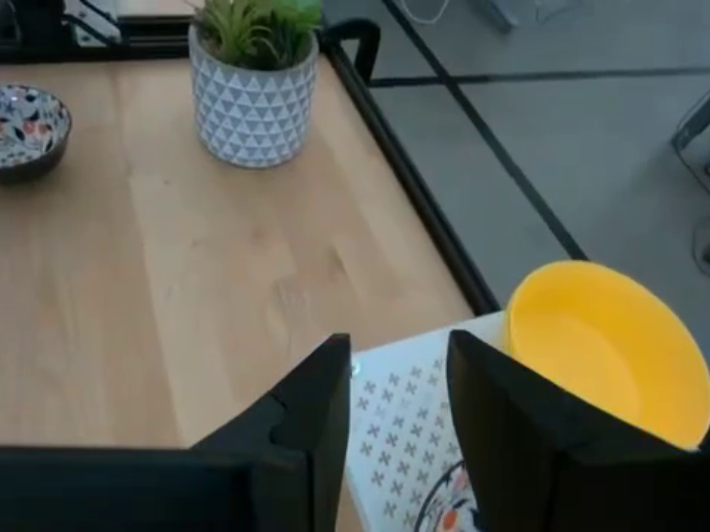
**Question:** Quick check: how far is the yellow bowl near (605, 355) from pixel (663, 110)?
a) 1325.2 cm
b) 288.4 cm
c) 797.1 cm
d) 479.4 cm
**Answer:** b)

**Question:** Guess how far the yellow bowl near (605, 355) is from the lens.
a) 31.2 cm
b) 10.6 cm
c) 53.6 cm
d) 18.2 cm
**Answer:** a)

**Question:** Check whether the distance from the camera to pixel (195, 121) is below 100 cm.
a) No
b) Yes
**Answer:** b)

**Question:** How much distance separates the camera from pixel (255, 87)?
a) 46.2 cm
b) 27.0 cm
c) 15.8 cm
d) 9.2 cm
**Answer:** a)

